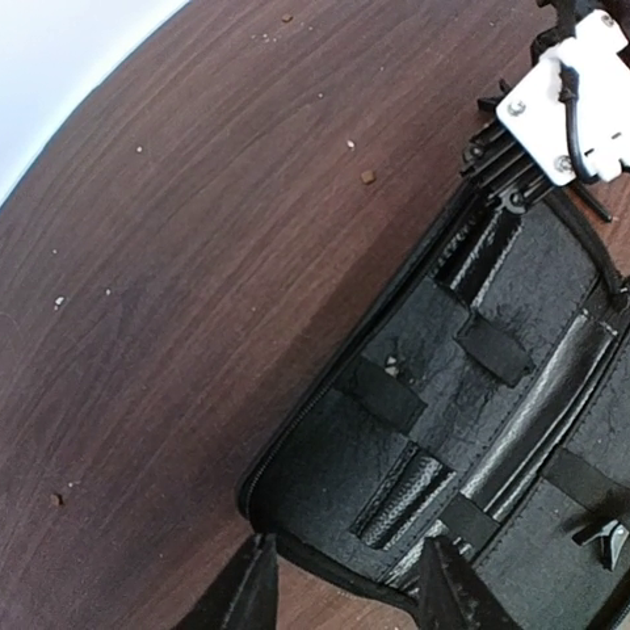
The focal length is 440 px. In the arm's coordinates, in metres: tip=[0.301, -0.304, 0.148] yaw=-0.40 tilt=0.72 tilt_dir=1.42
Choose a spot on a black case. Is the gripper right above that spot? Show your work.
Black case: at (511, 406)
Going straight down, the gripper lands at: (396, 501)
Offset right in the image ≈ 0.057 m
Offset up in the image ≈ 0.044 m
Image right, in the arm's axes = (cos(yaw), sin(yaw)) = (cos(-0.40), sin(-0.40)) = (0.921, -0.389)
Image up, in the arm's axes = (-sin(yaw), cos(yaw)) = (0.389, 0.921)
Move = offset right · image right + offset up · image up = 0.057 · (0.921, -0.389) + 0.044 · (0.389, 0.921) = (0.070, 0.018) m
Target = tip + move = (0.301, -0.304) + (0.070, 0.018) = (0.371, -0.286) m
Length of the move = √(0.070² + 0.018²) = 0.072 m
Lined up (within 0.02 m)? 0.072 ≥ 0.02, so no
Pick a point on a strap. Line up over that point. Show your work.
Strap: at (604, 498)
Going straight down, the gripper lands at: (396, 501)
Offset right in the image ≈ 0.108 m
Offset up in the image ≈ -0.008 m
Image right, in the arm's axes = (cos(yaw), sin(yaw)) = (cos(-0.40), sin(-0.40)) = (0.921, -0.389)
Image up, in the arm's axes = (-sin(yaw), cos(yaw)) = (0.389, 0.921)
Move = offset right · image right + offset up · image up = 0.108 · (0.921, -0.389) + (-0.008) · (0.389, 0.921) = (0.096, -0.049) m
Target = tip + move = (0.301, -0.304) + (0.096, -0.049) = (0.397, -0.353) m
Length of the move = √(0.096² + (-0.049)²) = 0.108 m
Lined up before the move (within 0.02 m)? 0.108 ≥ 0.02, so no
